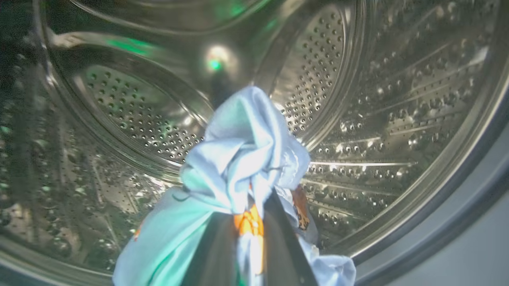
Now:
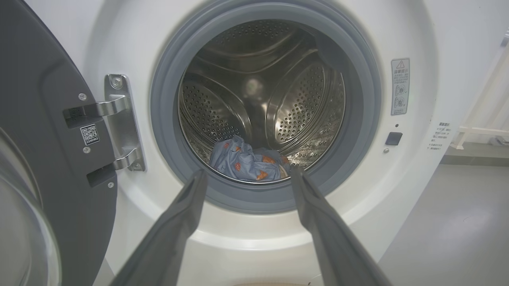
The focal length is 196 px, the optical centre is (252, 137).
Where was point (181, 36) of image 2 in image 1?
out of view
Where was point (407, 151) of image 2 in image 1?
out of view
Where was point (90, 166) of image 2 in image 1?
out of view
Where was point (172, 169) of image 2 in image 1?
out of view
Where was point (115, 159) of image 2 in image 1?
out of view
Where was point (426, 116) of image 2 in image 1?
out of view
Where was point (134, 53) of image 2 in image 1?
out of view
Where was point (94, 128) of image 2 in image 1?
out of view
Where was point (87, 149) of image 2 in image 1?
out of view
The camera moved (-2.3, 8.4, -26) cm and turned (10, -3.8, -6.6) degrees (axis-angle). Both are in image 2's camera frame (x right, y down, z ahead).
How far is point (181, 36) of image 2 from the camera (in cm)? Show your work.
In image 1: out of view, so can't triangulate
Depth by eye ≈ 21.7 cm
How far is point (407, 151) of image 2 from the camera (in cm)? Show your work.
In image 1: out of view, so can't triangulate
Depth by eye ≈ 30.6 cm
